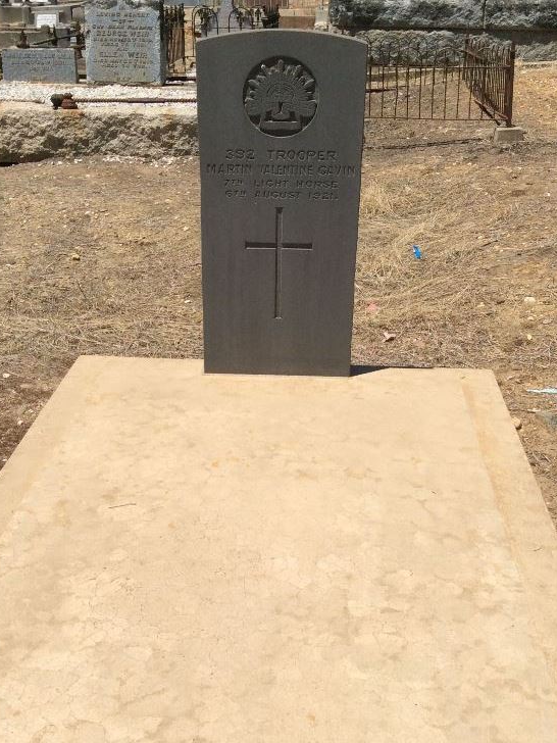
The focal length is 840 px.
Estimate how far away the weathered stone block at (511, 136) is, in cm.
871.1
